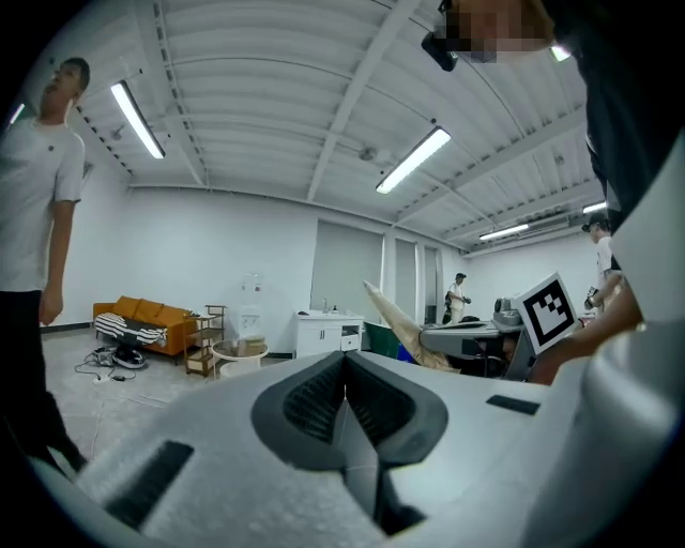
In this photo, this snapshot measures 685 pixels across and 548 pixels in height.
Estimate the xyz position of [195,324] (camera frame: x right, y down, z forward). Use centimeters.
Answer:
(-227.6, 81.3, 191.7)

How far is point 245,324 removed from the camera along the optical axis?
6.392 feet

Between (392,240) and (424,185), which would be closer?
(424,185)

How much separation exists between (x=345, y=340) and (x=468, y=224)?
3971mm

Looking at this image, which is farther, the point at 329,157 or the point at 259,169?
the point at 259,169

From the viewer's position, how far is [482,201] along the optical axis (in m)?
2.384

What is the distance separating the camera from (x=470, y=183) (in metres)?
1.869

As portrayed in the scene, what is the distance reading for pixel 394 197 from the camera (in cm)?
286.0

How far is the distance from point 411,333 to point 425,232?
4.254 metres

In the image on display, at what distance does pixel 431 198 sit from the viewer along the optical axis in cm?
255.2

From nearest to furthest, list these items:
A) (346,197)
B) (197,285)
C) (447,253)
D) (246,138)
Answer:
(246,138) < (197,285) < (346,197) < (447,253)

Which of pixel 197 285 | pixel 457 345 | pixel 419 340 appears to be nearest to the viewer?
pixel 457 345

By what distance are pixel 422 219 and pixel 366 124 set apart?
2677mm

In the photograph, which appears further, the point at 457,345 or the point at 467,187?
the point at 467,187

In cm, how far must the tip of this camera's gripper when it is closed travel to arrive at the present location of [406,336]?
15.2

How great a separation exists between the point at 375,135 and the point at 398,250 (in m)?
2.659

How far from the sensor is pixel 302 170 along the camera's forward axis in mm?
2273

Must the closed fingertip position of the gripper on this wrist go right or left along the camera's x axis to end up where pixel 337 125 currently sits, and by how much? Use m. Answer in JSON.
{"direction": "left", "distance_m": 0.060}

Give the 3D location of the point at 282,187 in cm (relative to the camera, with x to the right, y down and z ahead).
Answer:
(-110.1, -153.8, 263.8)

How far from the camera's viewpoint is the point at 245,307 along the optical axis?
200.1cm

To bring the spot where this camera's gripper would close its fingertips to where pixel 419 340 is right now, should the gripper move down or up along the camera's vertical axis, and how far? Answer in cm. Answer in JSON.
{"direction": "down", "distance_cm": 4.9}

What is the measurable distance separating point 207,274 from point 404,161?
3307 mm

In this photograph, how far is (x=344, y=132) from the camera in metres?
1.575

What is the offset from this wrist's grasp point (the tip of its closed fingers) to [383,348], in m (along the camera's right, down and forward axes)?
(0.723, 1.306, 2.568)

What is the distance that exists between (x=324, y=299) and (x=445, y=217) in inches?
127.53

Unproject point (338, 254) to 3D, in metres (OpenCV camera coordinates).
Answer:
(-0.078, -0.361, 3.172)

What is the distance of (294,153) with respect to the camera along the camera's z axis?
1.915 m
